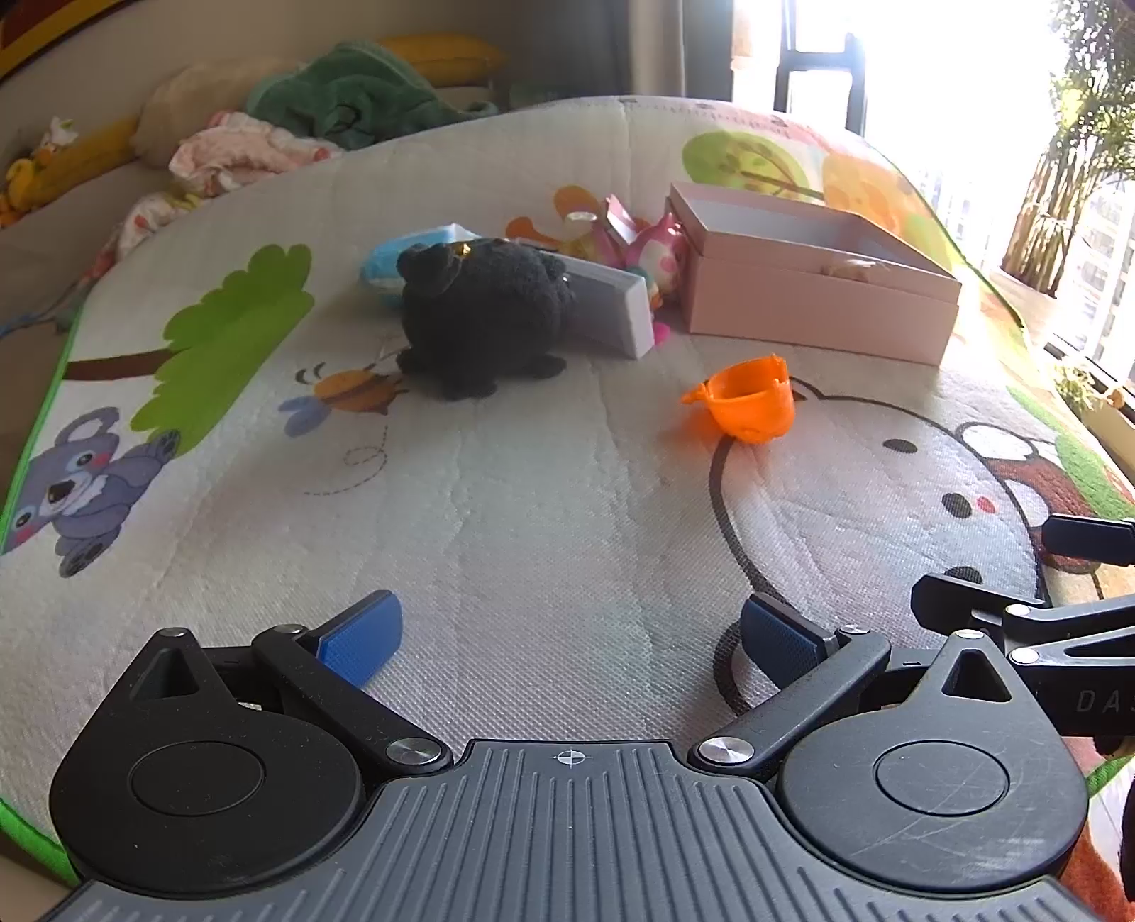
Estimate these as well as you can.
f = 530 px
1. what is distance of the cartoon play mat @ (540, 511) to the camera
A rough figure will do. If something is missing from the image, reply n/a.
roughly 198 mm
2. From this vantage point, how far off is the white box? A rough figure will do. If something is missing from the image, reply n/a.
roughly 282 mm
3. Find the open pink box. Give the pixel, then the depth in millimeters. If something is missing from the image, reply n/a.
(816, 298), 301 mm
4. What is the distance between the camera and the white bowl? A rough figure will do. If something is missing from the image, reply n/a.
n/a
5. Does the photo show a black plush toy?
yes
